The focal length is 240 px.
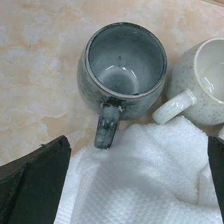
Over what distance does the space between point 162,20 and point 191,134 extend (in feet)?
0.624

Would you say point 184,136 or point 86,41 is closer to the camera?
point 184,136

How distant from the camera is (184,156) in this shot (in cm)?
22.8

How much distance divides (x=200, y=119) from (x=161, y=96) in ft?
0.231

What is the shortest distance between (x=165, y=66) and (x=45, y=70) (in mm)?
156

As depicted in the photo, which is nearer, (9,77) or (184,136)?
(184,136)

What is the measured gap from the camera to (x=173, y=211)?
0.570ft

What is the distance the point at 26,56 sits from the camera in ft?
1.013

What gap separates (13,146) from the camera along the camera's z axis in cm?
28.0

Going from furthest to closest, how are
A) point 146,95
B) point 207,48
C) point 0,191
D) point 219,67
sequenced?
point 219,67 > point 207,48 > point 146,95 > point 0,191

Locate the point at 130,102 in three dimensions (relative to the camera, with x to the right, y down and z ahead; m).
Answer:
(0.018, -0.009, 0.223)

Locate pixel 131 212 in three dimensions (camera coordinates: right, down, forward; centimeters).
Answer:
(1.5, 7.7, 18.0)

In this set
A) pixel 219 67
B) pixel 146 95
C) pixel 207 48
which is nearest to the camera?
pixel 146 95

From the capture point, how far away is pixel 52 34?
320mm

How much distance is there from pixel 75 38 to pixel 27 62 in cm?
6.8

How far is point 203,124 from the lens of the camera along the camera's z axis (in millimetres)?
265

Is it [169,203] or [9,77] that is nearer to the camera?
[169,203]

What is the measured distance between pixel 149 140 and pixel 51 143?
11.9 cm

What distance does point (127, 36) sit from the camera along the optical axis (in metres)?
0.255

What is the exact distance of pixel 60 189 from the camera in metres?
0.133

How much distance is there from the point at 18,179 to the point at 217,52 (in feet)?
0.815

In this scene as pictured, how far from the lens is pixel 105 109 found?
22.4cm

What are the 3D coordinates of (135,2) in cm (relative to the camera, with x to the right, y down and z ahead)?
(3.5, -16.1, 34.6)
